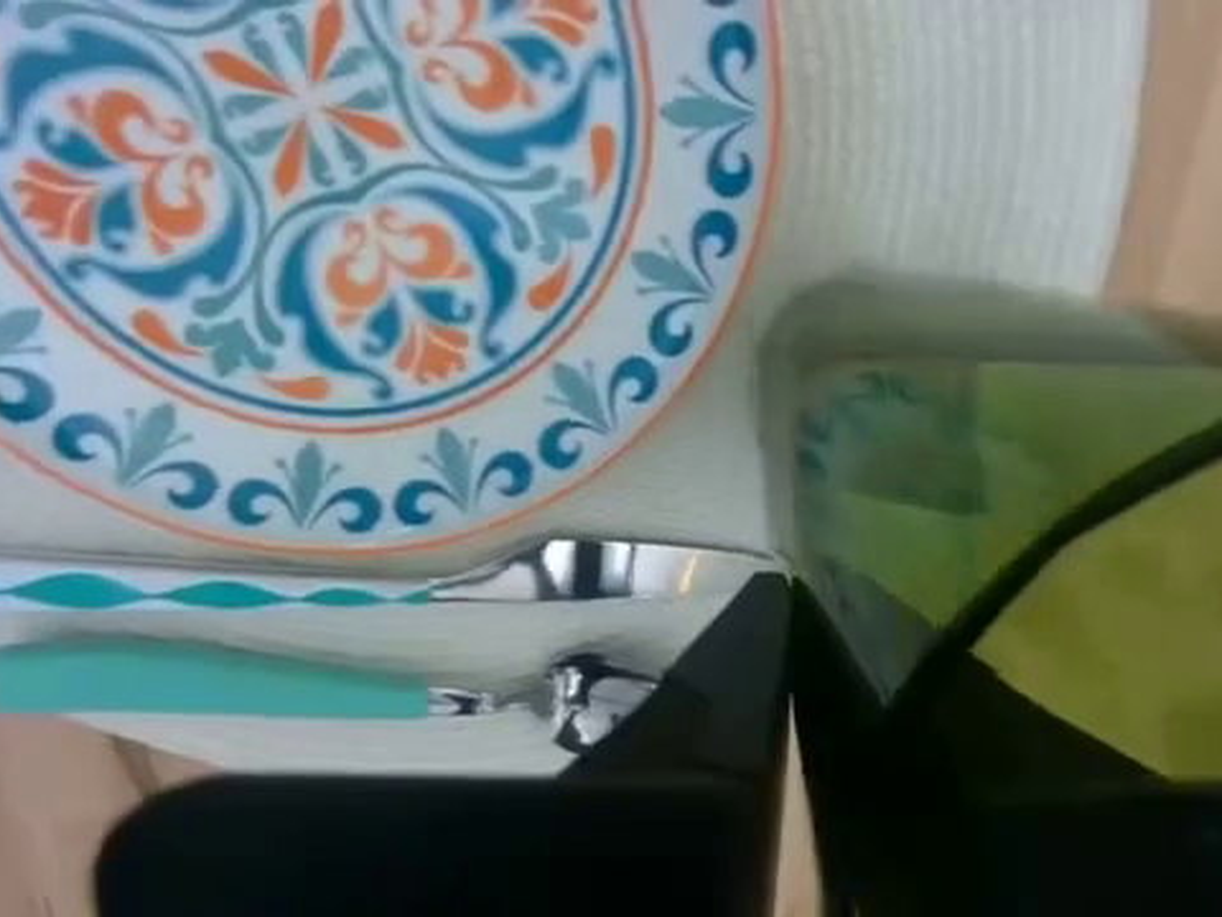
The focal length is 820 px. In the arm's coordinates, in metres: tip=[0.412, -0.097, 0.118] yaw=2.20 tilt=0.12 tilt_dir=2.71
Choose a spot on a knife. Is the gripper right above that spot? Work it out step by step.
Knife: at (281, 587)
Where the gripper would land: (713, 407)
Error right in the image ≈ -0.113 m
Error up in the image ≈ -0.043 m
Image right, in the arm's axes = (cos(yaw), sin(yaw)) = (cos(2.20), sin(2.20)) = (-0.589, 0.808)
Image up, in the arm's axes = (-sin(yaw), cos(yaw)) = (-0.808, -0.589)
Move = error right × image right + error up × image up = -0.113 × (-0.589, 0.808) + (-0.043) × (-0.808, -0.589) = (0.101, -0.066) m
New position = tip + move = (0.412, -0.097) + (0.101, -0.066) = (0.513, -0.163) m
Distance to move = √(0.101² + (-0.066)²) = 0.121 m
Lined up (within 0.02 m)? 0.121 ≥ 0.02, so no
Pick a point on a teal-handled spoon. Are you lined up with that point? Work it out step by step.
Teal-handled spoon: at (202, 676)
Where the gripper would land: (713, 407)
Error right in the image ≈ -0.138 m
Error up in the image ≈ -0.069 m
Image right, in the arm's axes = (cos(yaw), sin(yaw)) = (cos(2.20), sin(2.20)) = (-0.589, 0.808)
Image up, in the arm's axes = (-sin(yaw), cos(yaw)) = (-0.808, -0.589)
Move = error right × image right + error up × image up = -0.138 × (-0.589, 0.808) + (-0.069) × (-0.808, -0.589) = (0.137, -0.071) m
New position = tip + move = (0.412, -0.097) + (0.137, -0.071) = (0.549, -0.168) m
Distance to move = √(0.137² + (-0.071)²) = 0.154 m
Lined up (within 0.02 m)? 0.154 ≥ 0.02, so no
